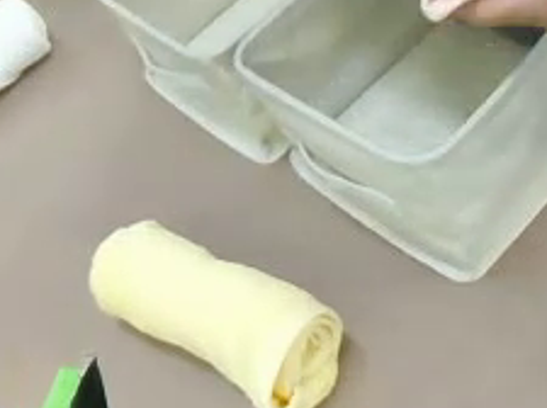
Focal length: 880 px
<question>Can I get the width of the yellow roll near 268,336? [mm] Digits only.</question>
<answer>75</answer>
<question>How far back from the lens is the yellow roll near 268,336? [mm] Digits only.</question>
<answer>578</answer>
